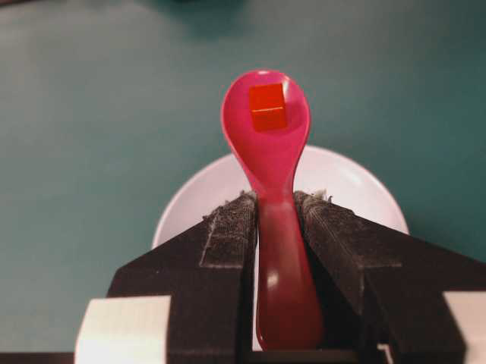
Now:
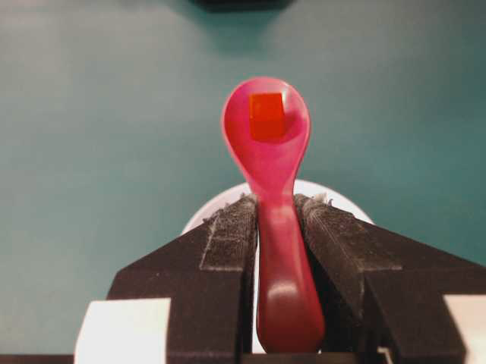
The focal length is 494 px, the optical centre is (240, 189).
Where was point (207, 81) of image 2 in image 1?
[183, 70]
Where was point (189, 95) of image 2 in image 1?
[164, 87]
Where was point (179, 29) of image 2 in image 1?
[150, 24]
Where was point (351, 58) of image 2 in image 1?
[333, 26]
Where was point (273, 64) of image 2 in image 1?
[251, 44]
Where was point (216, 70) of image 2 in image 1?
[191, 58]
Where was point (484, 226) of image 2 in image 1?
out of view
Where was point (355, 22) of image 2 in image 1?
out of view
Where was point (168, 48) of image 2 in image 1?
[139, 44]
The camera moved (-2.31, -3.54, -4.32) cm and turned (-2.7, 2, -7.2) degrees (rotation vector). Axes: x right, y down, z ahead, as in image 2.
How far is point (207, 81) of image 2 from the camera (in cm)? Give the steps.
In image 1: (183, 70)
Lens distortion: small
Without the rotation = (183, 70) rotated by (2.7, -2, 7.2) degrees = (182, 37)
Disparity in y = 37 - 81 = -44 px
Pixels from centre = 37 - 189 = -152 px
Depth = (focal length * move down - pixels from centre * move ahead) / disparity = (494 * (-3.54) - (-152) * (-4.32)) / (-44) = (-1748.76 - 656.64) / (-44) = -2405.4 / (-44) = 54.7 cm
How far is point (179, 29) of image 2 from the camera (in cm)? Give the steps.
In image 1: (150, 24)
Lens distortion: small
Without the rotation = (150, 24) rotated by (2.7, -2, 7.2) degrees = (154, -15)
Disparity in y = -15 - 29 = -44 px
Pixels from centre = -15 - 189 = -204 px
Depth = (focal length * move down - pixels from centre * move ahead) / disparity = (494 * (-3.54) - (-204) * (-4.32)) / (-44) = (-1748.76 - 881.28) / (-44) = -2630.04 / (-44) = 59.8 cm
